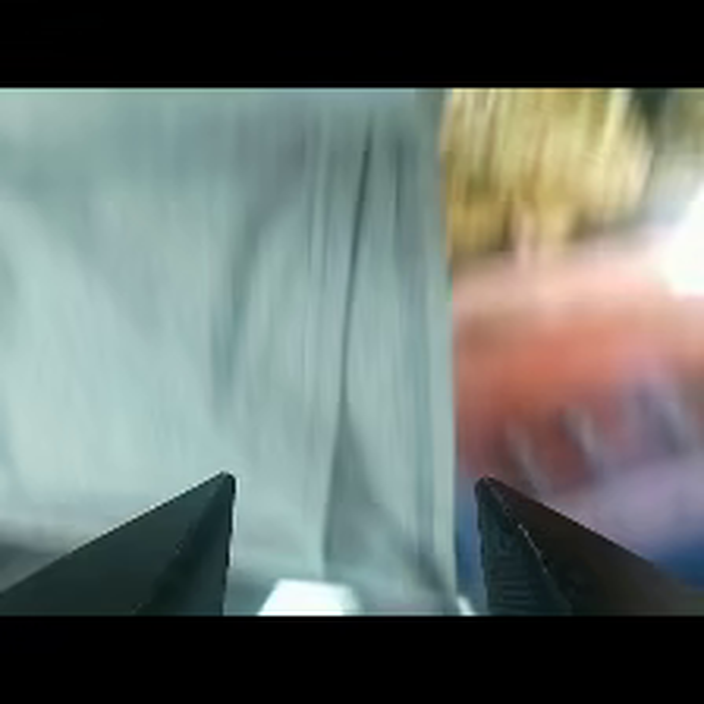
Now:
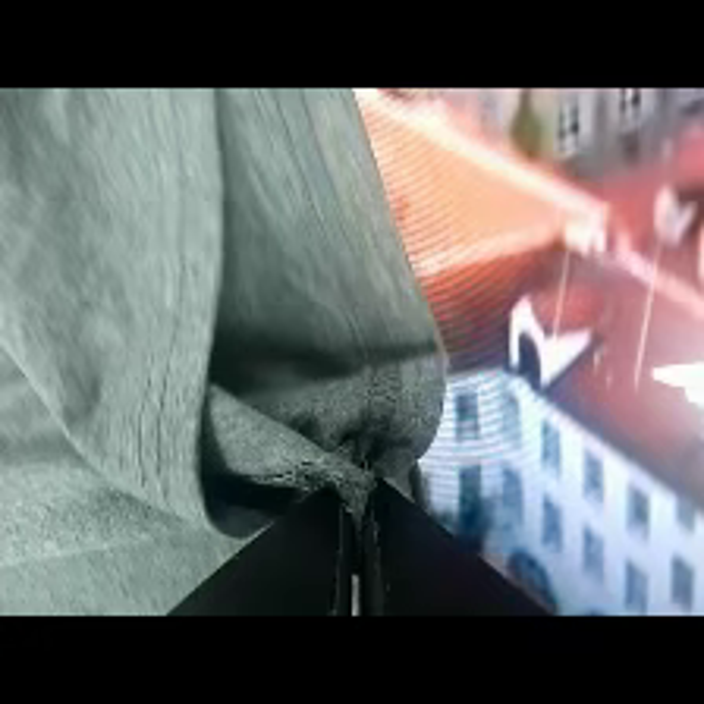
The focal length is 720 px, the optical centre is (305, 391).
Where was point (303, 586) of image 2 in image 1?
on the gripper
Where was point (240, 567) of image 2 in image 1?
on the gripper
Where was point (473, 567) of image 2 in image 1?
on the gripper
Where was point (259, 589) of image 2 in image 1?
on the gripper
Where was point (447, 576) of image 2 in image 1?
on the gripper
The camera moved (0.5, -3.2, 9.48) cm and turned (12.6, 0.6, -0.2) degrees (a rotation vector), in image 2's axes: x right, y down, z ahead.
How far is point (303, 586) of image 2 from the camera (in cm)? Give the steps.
In image 1: it moves with the camera, so can't triangulate
Estimated depth ≈ 10.9 cm
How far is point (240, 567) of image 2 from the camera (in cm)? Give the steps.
In image 1: it moves with the camera, so can't triangulate
Estimated depth ≈ 11.5 cm
